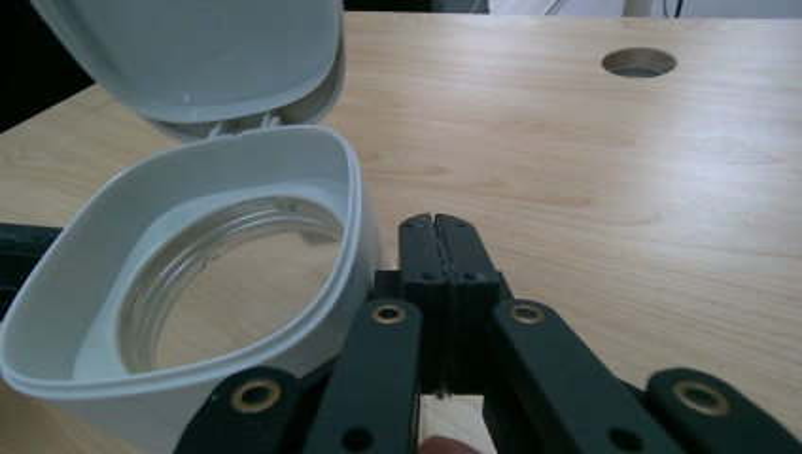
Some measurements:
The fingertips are 2.9 in off the tabletop.
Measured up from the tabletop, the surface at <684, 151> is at 0.0 in.
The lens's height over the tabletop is 6.3 in.
